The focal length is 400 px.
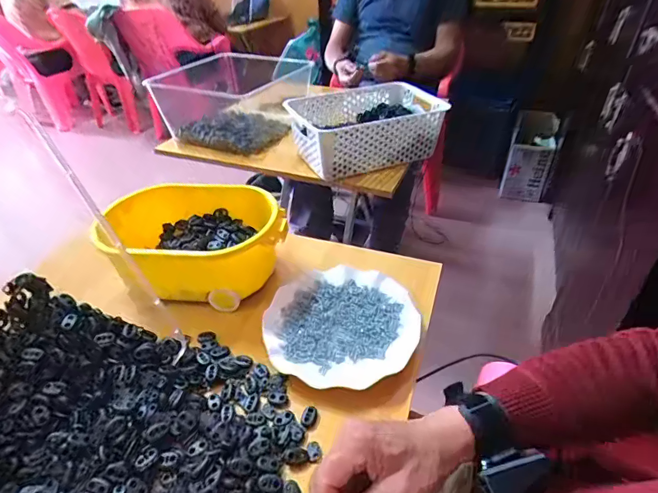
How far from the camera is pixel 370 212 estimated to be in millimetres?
1379

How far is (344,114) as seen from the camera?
3.063 feet

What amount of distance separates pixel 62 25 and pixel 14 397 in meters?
2.566

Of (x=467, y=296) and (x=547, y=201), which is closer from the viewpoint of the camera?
(x=467, y=296)

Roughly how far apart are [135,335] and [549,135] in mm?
1686

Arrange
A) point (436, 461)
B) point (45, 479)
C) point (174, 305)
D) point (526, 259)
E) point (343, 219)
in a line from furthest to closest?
point (343, 219)
point (526, 259)
point (174, 305)
point (45, 479)
point (436, 461)

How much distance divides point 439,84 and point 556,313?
36.79 inches

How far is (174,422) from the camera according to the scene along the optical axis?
0.393 m

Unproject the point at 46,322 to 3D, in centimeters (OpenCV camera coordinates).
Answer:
(-30.8, 8.2, 43.3)

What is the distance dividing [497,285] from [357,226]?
50.9cm

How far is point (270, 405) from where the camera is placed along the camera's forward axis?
0.417 meters

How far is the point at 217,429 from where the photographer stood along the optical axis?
15.52 inches

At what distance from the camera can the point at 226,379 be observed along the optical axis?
1.449 ft

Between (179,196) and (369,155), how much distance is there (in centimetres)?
38.7

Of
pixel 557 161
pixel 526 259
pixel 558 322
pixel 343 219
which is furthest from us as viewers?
pixel 557 161

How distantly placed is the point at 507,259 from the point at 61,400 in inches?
46.03

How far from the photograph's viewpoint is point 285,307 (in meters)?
0.506

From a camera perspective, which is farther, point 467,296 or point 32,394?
point 467,296

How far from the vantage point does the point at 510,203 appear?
168.3 cm

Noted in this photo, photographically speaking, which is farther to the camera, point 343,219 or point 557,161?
point 557,161

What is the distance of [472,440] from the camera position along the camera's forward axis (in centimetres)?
32.3

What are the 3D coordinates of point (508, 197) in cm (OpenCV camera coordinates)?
(76.4, -20.8, 169.8)

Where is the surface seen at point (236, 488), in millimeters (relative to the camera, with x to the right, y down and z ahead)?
(-80, 210, 345)
